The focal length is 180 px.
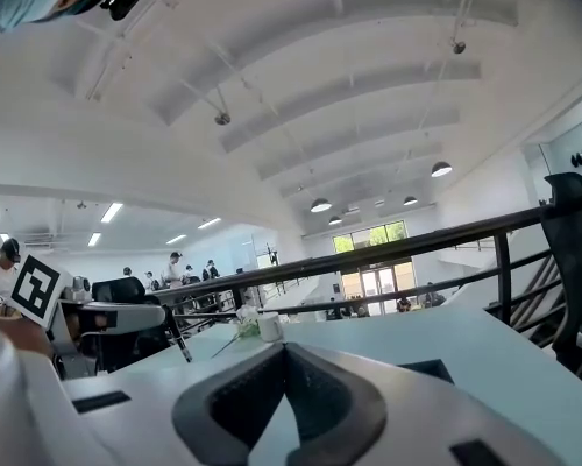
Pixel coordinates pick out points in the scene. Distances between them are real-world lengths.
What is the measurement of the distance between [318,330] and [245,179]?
4475 mm

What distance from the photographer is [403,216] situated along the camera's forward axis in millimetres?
6262

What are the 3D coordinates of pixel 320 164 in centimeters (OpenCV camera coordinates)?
(86.2, -198.6, 499.5)

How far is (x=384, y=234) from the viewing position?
6444mm

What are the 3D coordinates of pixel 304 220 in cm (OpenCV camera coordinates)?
(55.5, -50.9, 728.7)

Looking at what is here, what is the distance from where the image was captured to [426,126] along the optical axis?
3646mm

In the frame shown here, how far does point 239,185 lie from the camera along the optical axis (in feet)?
14.132

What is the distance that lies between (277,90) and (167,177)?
7.978 ft

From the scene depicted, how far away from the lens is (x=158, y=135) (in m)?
2.420

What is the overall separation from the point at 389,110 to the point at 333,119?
132.8 centimetres

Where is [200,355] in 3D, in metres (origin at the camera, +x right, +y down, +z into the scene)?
(-0.344, 0.460, 0.524)

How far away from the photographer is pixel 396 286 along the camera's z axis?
6628 mm

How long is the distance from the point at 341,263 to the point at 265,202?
4781 mm

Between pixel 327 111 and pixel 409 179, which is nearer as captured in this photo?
pixel 327 111

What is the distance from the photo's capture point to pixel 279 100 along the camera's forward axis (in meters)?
2.936

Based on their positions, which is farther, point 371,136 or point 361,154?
point 361,154

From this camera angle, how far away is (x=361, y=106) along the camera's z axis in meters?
3.280

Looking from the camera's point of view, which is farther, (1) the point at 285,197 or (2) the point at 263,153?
(1) the point at 285,197

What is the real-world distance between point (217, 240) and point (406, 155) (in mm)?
7046

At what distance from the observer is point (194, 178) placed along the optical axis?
315.1cm

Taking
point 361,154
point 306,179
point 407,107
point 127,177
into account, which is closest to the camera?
point 127,177

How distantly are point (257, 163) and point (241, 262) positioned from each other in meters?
3.441

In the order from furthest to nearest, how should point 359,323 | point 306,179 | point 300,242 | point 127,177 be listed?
point 300,242, point 306,179, point 127,177, point 359,323
